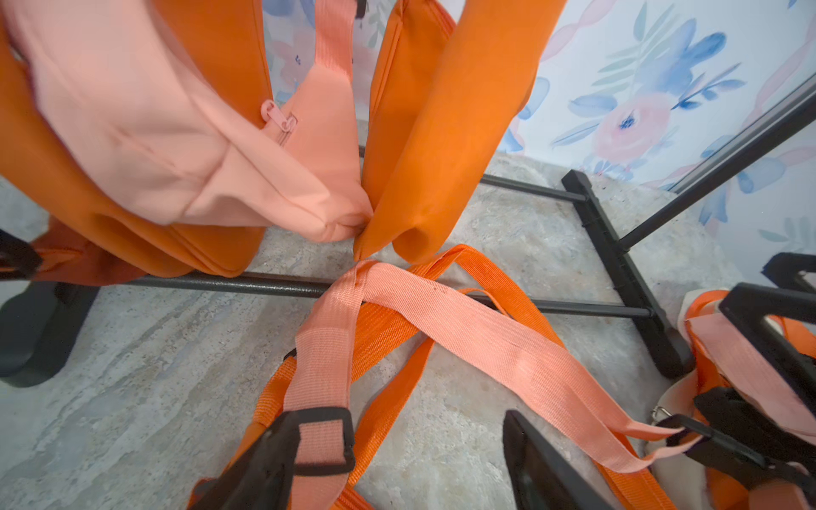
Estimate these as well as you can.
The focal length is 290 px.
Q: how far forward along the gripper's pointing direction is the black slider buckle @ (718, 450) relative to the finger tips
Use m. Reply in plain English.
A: Ignoring sideways offset, the black slider buckle @ (718, 450) is ahead of the fingertips along the gripper's pointing direction by 0.059m.
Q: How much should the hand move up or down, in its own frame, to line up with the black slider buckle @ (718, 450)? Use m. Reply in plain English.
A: The up/down offset of the black slider buckle @ (718, 450) from the tool axis, in the gripper frame, is 0.114m down.
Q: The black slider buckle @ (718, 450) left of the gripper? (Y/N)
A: N
